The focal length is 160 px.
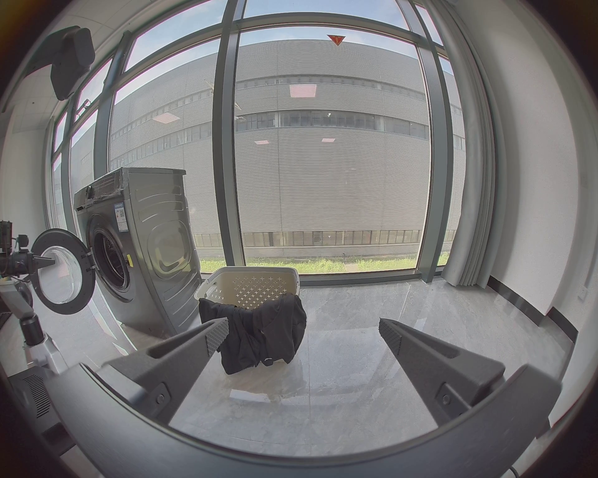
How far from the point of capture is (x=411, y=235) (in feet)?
3.64

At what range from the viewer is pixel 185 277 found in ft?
2.51

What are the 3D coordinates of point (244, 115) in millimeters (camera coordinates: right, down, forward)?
(-348, -788, 848)

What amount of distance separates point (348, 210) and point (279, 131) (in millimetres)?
681

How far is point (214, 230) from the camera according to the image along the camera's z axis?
3.571ft

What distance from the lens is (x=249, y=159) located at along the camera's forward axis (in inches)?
37.58

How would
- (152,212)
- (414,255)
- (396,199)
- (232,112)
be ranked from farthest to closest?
(414,255) > (396,199) > (232,112) > (152,212)

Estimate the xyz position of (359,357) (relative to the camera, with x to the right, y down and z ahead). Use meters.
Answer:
(0.268, 0.530, 0.599)

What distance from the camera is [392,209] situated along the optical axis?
1.05 meters

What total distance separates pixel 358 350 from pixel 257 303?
1.766ft

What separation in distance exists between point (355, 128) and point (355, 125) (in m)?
0.02

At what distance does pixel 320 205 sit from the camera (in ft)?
3.44

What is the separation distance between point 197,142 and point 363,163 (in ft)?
3.69

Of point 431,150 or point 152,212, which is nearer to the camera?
point 152,212

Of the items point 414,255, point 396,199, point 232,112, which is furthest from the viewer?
point 414,255

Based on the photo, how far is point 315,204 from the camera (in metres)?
1.05

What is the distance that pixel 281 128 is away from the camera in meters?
0.89

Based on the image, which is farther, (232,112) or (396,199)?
(396,199)

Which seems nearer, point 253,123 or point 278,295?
point 278,295

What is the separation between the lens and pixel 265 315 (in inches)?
18.00

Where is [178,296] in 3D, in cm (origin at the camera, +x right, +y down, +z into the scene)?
(-62.1, 29.6, 69.1)

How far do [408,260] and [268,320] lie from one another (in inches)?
48.64

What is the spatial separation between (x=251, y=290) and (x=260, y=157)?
0.79 metres
